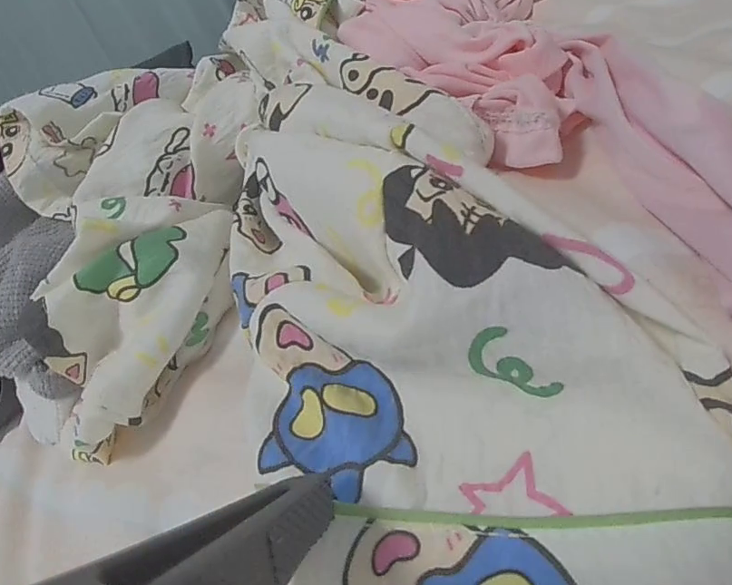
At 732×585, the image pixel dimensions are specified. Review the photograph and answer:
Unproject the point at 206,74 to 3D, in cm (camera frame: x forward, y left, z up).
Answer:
(29.0, 10.8, 13.2)

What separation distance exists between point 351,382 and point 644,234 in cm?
8.8

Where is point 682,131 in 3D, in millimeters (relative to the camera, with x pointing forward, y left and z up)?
(115, -94, 50)

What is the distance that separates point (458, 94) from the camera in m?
0.185

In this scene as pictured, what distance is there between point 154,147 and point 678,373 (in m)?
0.253

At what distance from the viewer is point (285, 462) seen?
121 mm

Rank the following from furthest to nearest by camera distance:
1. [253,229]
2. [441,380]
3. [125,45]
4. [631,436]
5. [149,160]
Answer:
[125,45]
[149,160]
[253,229]
[441,380]
[631,436]

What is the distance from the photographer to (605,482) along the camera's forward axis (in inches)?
3.04

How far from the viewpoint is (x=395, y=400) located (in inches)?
4.33

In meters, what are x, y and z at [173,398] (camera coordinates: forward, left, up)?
(0.186, 0.075, -0.040)

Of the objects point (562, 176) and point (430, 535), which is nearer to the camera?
point (430, 535)

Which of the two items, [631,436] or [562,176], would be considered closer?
[631,436]

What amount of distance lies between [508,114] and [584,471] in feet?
0.429

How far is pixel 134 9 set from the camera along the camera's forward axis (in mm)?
1359

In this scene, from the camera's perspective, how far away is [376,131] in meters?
0.128

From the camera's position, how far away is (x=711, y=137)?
0.351ft

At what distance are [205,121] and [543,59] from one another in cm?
17.2

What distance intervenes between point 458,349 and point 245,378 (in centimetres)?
9.4

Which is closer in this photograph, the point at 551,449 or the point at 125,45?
the point at 551,449

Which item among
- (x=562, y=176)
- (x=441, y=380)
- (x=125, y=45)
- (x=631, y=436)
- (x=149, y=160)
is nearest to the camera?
(x=631, y=436)

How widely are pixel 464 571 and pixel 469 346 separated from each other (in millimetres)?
45

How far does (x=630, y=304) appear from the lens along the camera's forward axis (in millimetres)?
90

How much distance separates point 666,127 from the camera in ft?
0.393
